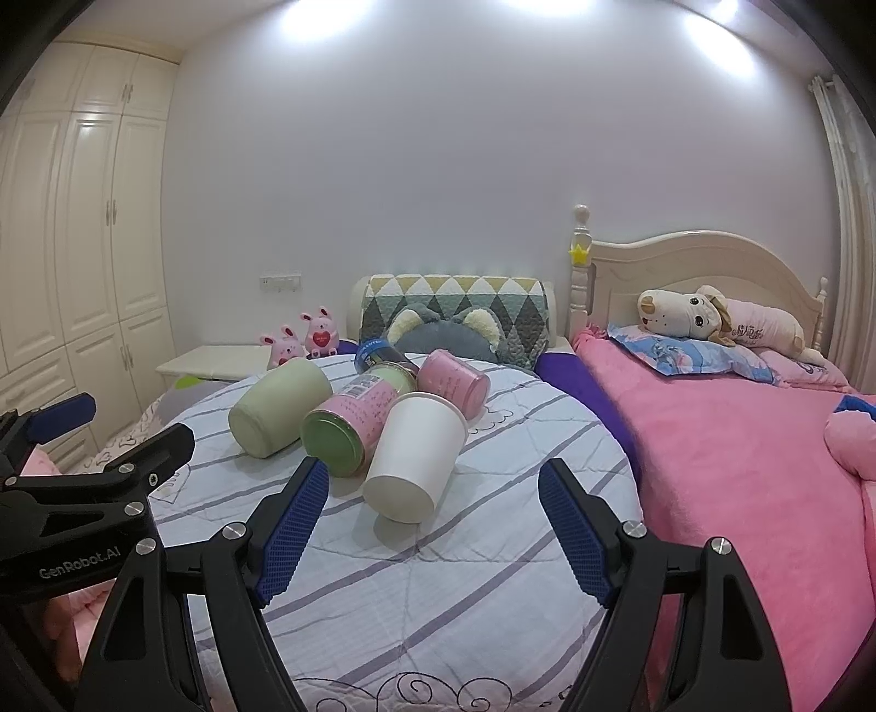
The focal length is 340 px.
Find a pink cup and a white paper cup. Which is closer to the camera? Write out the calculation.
Pink cup: at (445, 377), depth ≈ 36.9 cm
White paper cup: at (421, 443), depth ≈ 23.7 cm
Comparison: 23.7 < 36.9
Closer: white paper cup
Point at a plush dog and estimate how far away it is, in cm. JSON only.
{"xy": [704, 315], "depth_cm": 89.7}
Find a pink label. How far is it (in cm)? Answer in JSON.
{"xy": [363, 404], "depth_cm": 28.8}
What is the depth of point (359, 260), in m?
1.32
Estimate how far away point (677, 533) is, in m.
0.39
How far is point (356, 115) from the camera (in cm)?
106.1
